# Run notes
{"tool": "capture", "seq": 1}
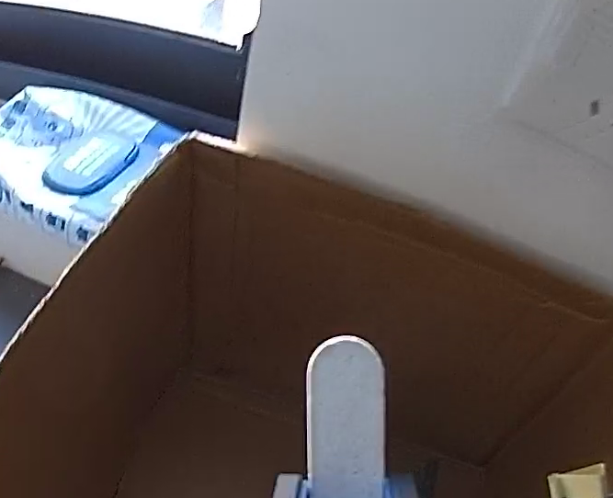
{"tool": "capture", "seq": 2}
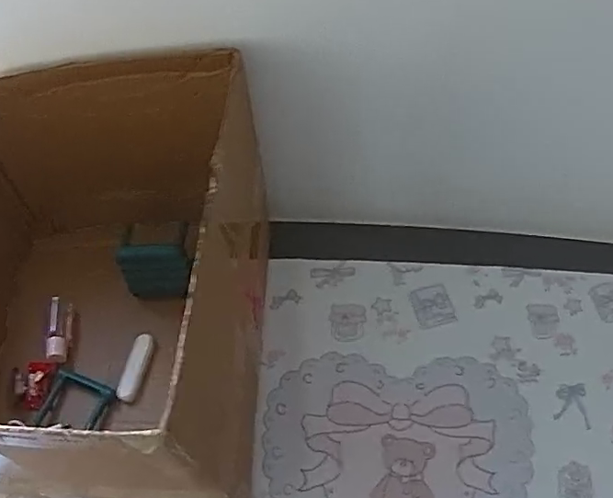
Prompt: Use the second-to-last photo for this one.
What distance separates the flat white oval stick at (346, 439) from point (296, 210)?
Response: ~8.4in.

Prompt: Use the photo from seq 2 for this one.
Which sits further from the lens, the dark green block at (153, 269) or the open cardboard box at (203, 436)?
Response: The dark green block.

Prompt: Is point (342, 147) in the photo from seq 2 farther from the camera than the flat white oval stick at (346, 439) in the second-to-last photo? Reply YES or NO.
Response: YES.

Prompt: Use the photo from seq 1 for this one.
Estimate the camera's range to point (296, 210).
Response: ~12.3in.

